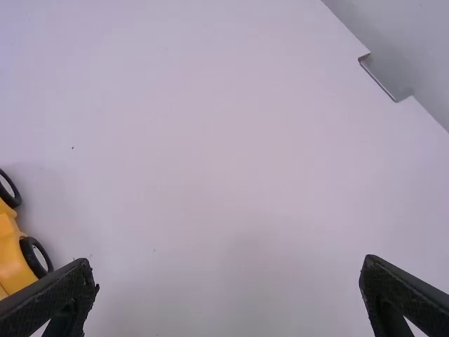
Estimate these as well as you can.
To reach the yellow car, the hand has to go left.
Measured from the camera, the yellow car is 129mm away.
